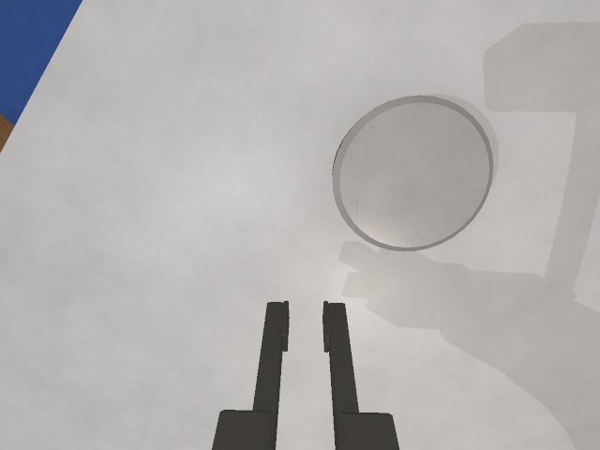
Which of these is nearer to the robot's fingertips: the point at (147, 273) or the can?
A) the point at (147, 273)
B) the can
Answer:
B
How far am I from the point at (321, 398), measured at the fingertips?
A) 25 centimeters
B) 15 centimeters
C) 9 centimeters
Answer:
B
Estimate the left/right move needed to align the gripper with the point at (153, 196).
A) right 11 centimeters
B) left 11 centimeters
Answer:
B
